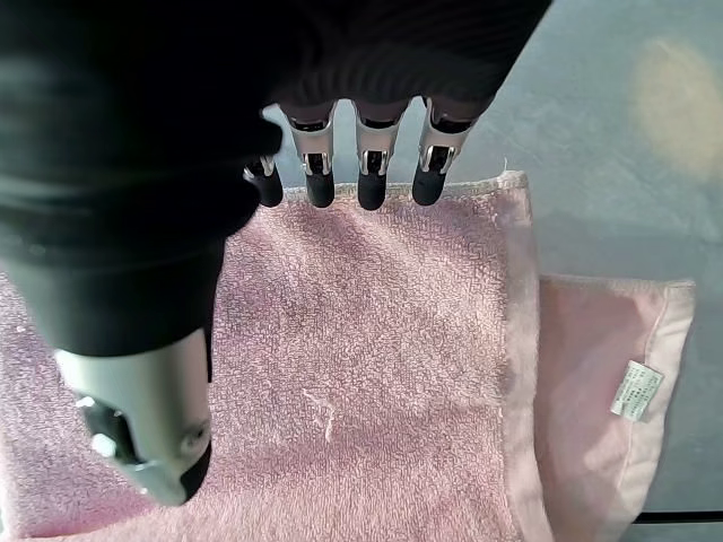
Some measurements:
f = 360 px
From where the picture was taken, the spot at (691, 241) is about 25.7 centimetres away.
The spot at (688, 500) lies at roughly 27.5 centimetres from the camera.
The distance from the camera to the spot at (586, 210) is 26.0 centimetres.
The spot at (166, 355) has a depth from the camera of 6.2 centimetres.
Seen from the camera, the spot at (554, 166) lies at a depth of 25.7 centimetres.
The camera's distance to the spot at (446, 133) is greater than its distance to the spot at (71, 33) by 8.8 centimetres.
